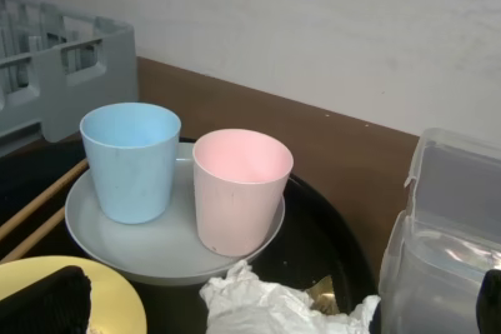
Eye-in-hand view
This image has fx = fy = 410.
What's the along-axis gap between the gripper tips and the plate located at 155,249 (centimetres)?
19.0 cm
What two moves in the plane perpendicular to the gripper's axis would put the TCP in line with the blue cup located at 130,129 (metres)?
left: 0.133 m, down: 0.067 m
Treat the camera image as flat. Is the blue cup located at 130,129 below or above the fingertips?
above
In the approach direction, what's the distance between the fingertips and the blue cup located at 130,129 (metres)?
0.253 m
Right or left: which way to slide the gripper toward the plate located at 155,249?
left
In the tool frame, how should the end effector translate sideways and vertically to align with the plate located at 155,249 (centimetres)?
left: 10.4 cm, down: 14.7 cm
